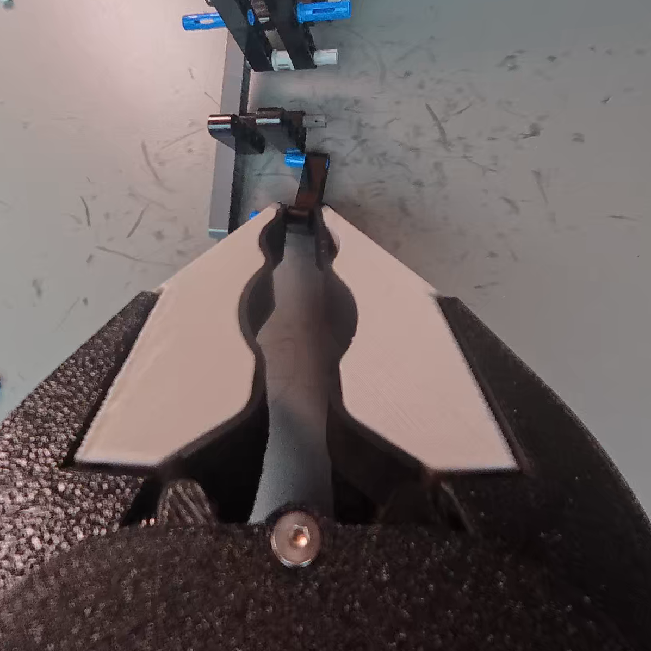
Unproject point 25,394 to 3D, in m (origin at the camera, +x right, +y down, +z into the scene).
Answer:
(-0.114, 0.024, 0.165)

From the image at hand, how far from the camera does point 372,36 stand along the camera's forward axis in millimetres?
158

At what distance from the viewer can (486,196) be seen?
0.148 metres

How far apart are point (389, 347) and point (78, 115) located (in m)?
0.177

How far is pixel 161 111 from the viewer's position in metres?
0.168

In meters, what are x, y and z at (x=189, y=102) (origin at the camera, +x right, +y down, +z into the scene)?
(-0.057, -0.094, 0.167)

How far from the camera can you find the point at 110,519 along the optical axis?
0.060m

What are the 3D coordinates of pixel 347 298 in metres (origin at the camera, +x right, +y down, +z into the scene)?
(0.004, -0.007, 0.098)

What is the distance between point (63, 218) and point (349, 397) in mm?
156

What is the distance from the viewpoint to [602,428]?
139 millimetres

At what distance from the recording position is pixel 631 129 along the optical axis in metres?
0.143

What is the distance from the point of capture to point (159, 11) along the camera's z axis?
6.79 inches

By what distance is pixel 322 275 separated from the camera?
0.154m

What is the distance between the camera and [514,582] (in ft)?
0.180
